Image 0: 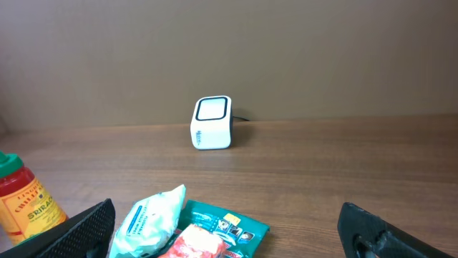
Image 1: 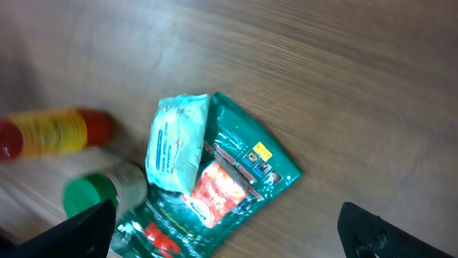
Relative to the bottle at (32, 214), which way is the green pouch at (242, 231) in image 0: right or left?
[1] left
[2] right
2
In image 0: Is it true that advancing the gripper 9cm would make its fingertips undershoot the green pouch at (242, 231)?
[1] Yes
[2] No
1
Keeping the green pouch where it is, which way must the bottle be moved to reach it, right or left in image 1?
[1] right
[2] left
1
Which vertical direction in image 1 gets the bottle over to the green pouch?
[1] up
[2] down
2
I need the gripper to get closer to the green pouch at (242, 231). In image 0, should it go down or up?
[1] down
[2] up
1
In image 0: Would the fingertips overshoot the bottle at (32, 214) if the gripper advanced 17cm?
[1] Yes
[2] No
1
